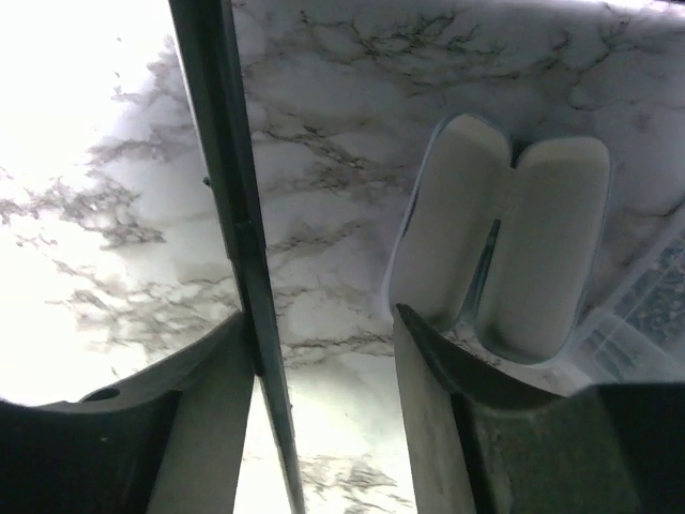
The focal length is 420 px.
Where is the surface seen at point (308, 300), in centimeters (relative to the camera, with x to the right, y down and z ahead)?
(-3.3, 3.7, 38.2)

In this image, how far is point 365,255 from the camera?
0.378m

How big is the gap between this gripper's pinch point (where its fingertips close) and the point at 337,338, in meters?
0.231

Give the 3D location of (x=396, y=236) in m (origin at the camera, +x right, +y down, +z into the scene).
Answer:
(0.046, -0.021, 0.376)

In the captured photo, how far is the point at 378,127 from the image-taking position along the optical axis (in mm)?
390

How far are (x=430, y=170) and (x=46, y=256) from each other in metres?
0.399

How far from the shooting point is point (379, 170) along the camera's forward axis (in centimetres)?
38.5

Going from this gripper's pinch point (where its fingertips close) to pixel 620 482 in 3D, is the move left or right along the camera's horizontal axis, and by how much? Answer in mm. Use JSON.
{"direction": "right", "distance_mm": 30}

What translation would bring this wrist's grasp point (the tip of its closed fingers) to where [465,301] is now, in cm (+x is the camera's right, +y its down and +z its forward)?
(10.6, 1.5, 20.0)

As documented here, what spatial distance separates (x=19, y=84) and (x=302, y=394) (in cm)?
46.3

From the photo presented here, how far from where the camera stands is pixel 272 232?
396 mm

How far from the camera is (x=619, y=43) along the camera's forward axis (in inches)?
14.26

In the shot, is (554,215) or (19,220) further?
(19,220)

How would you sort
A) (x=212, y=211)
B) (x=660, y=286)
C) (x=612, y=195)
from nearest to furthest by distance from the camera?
1. (x=660, y=286)
2. (x=612, y=195)
3. (x=212, y=211)

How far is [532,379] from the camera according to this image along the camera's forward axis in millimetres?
346

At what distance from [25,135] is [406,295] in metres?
0.449

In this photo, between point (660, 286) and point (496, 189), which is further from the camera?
point (496, 189)

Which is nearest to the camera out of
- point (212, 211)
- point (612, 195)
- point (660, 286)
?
point (660, 286)

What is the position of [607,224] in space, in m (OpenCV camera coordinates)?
(0.218, -0.029, 0.347)

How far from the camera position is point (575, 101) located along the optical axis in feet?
1.190

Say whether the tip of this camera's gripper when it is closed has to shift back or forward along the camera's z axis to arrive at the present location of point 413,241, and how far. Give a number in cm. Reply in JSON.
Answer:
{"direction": "forward", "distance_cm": 18.7}

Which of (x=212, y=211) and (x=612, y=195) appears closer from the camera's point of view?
(x=612, y=195)

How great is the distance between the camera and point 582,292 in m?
0.305

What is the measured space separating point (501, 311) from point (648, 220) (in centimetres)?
14.3

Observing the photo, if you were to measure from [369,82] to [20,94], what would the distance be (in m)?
0.391

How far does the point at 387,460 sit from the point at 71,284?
0.356m

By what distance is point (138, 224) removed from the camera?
0.420m
